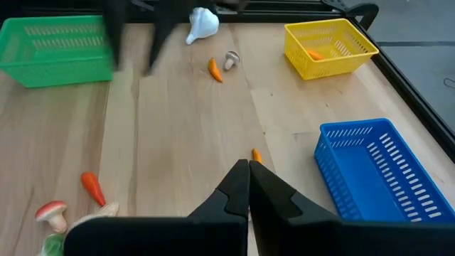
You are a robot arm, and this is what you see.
Is the blue basket at pixel (382,188) more or less of a hazard to an arm working on the left side of the view than to one on the right? less
Pushing the red-capped toy mushroom at pixel (47,213) from its left side in the image, would it travel toward the middle or the edge of the photo? the middle
If a wipe transition reveals the image starting from the left edge, is the gripper revealed after or before the red-capped toy mushroom at pixel (47,213)? after
